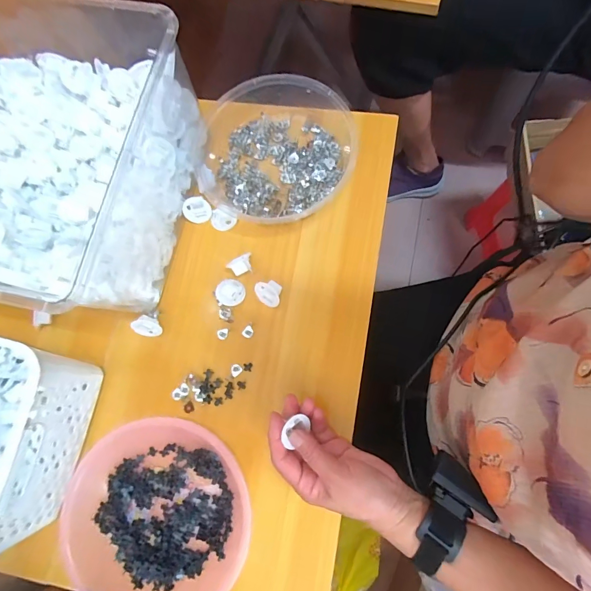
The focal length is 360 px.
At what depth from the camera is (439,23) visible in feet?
1.89

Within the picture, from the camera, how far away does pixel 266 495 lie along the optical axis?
0.43m

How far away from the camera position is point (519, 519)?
28.3 cm

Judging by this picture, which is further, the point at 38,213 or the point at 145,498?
the point at 38,213

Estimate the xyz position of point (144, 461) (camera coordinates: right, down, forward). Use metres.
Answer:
(-0.164, 0.182, 0.408)

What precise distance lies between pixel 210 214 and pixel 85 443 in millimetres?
298

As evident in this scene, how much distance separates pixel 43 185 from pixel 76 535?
1.334 feet

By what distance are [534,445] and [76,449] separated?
45.1 centimetres

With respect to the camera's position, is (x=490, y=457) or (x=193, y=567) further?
(x=193, y=567)

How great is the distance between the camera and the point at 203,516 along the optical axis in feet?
1.26

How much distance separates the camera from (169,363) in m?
0.43

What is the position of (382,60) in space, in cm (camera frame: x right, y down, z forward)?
(15.5, -40.8, 64.2)

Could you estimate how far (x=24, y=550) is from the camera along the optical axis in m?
0.42

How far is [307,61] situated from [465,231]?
65.6cm

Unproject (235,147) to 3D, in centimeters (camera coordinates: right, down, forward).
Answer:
(-7.3, -18.7, 48.0)

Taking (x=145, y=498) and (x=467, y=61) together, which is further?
(x=467, y=61)

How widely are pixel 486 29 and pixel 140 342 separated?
69.6 cm

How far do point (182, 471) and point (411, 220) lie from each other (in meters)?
0.77

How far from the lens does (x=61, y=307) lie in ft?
1.02

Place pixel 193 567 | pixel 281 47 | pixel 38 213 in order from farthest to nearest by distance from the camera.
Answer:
pixel 281 47
pixel 38 213
pixel 193 567

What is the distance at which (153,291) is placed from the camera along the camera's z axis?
0.45 meters

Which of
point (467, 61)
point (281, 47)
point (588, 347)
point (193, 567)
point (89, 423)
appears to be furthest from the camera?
point (281, 47)

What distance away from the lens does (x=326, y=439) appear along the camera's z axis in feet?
1.21
